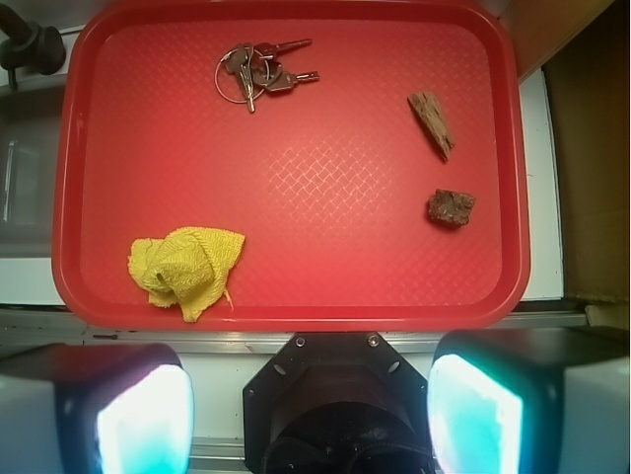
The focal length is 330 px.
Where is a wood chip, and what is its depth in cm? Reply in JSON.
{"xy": [433, 122], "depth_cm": 28.5}
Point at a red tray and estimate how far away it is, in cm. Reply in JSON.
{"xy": [325, 286], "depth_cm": 28.6}
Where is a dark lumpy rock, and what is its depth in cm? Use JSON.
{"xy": [451, 207], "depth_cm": 27.9}
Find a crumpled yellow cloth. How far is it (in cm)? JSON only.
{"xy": [185, 268], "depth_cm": 24.9}
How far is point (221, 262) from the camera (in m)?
0.273
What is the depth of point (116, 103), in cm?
30.2
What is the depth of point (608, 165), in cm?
23.9
